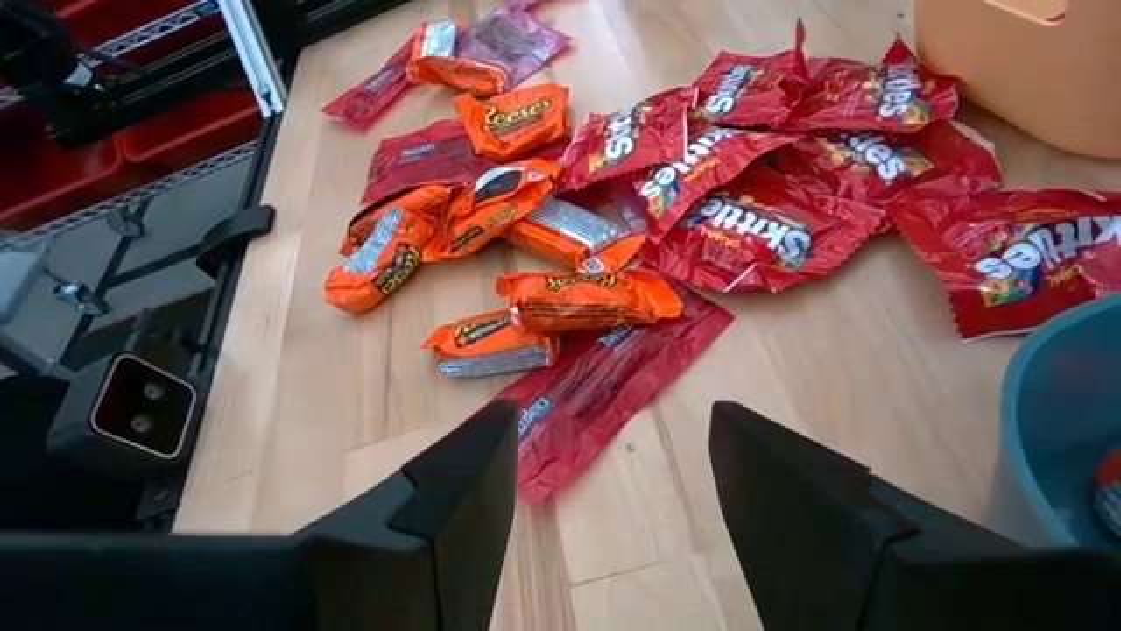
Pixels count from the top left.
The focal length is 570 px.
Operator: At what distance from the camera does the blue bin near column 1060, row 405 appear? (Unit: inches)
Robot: 5.5 inches
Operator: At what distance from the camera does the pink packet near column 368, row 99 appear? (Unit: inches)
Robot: 17.2 inches
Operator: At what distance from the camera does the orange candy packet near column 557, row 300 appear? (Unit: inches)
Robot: 9.0 inches
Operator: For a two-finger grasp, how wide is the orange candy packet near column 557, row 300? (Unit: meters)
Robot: 0.023 meters
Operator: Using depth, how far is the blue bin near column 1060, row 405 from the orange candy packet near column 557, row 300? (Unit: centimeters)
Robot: 15.7 centimeters
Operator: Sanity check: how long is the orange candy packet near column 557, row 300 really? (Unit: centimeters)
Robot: 7.1 centimeters
